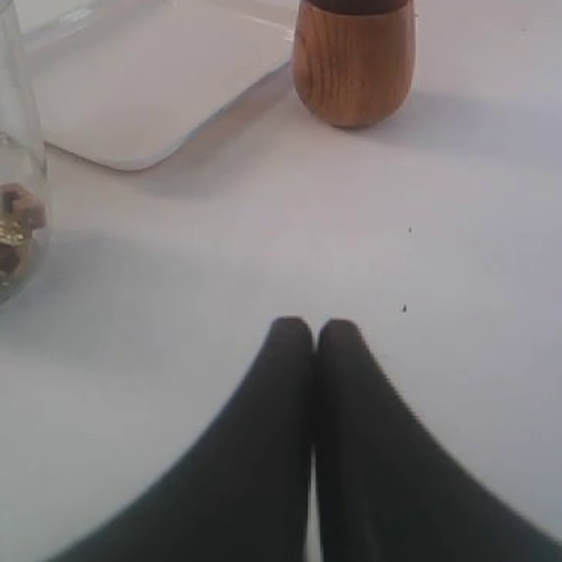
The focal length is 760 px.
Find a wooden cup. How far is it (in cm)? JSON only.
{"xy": [353, 51], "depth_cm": 43.4}
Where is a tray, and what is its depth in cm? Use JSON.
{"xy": [154, 71], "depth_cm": 52.6}
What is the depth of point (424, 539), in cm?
6.3
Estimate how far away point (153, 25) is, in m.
0.589
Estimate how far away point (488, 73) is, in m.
0.544
